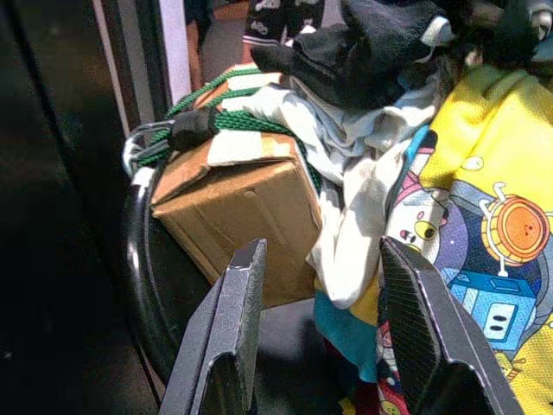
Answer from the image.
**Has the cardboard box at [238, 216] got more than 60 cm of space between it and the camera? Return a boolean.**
false

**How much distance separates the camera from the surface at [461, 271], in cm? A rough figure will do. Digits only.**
19

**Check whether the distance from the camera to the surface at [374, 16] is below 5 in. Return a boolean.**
false

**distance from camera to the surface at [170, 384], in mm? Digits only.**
64

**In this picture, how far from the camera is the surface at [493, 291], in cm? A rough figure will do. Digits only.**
18

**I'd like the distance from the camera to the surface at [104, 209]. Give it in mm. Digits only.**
298

